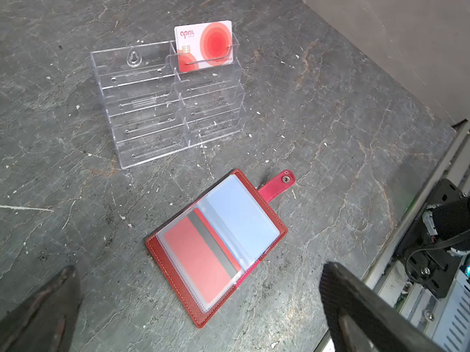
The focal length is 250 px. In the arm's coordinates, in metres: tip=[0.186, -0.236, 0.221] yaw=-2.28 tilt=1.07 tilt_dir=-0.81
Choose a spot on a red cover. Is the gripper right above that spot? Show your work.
Red cover: pixel (284, 180)
Where the gripper would land: (163, 306)
Gap right in the image ≈ 0.152 m
Gap up in the image ≈ 0.139 m
Image right, in the arm's axes = (cos(yaw), sin(yaw)) = (cos(-2.28), sin(-2.28)) = (-0.651, -0.759)
Image up, in the arm's axes = (-sin(yaw), cos(yaw)) = (0.759, -0.651)
Move = gap right · image right + gap up · image up = 0.152 · (-0.651, -0.759) + 0.139 · (0.759, -0.651) = (0.007, -0.206) m
New position = tip + move = (0.186, -0.236) + (0.007, -0.206) = (0.193, -0.442) m
Length of the move = √(0.007² + (-0.206)²) = 0.206 m
Lined up (within 0.02 m)? 0.206 ≥ 0.02, so no
